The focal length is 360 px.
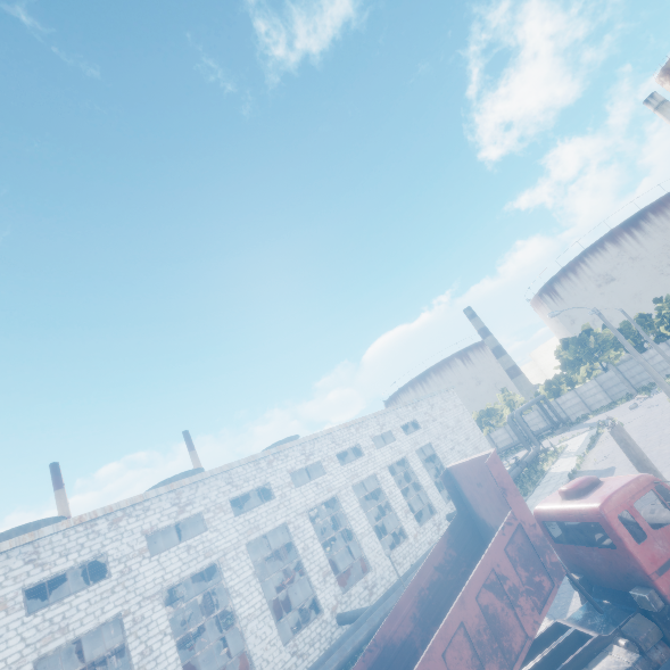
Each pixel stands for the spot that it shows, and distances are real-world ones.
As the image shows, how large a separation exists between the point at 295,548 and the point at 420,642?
14.0 meters

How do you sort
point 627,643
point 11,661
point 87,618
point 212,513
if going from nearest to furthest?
point 627,643, point 11,661, point 87,618, point 212,513

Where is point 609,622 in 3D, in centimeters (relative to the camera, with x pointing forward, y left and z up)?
(783, -608, -641)

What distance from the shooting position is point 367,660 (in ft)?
28.4

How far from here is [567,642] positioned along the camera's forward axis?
311 inches

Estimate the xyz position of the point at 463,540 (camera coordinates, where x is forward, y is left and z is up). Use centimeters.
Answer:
(1004, -362, -583)

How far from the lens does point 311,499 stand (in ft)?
77.5

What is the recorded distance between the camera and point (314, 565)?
21.1 meters

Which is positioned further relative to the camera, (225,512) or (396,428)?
(396,428)

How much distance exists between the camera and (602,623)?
7.90 meters

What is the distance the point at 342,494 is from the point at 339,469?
1797 millimetres

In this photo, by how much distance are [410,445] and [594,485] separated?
80.4 feet

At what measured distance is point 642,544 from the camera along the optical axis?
767cm

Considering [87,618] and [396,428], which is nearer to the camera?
[87,618]

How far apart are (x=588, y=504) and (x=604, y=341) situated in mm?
49913

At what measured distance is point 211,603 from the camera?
32.2 m

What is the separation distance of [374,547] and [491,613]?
19.6 meters

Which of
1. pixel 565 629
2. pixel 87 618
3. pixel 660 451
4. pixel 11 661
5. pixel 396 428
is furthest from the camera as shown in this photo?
pixel 396 428

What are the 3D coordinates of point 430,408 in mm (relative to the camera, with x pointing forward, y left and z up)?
(38533, -10207, -8048)

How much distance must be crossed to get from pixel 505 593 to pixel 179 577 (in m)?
16.1

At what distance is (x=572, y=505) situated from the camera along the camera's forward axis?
29.4ft

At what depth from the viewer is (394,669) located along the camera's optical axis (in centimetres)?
862
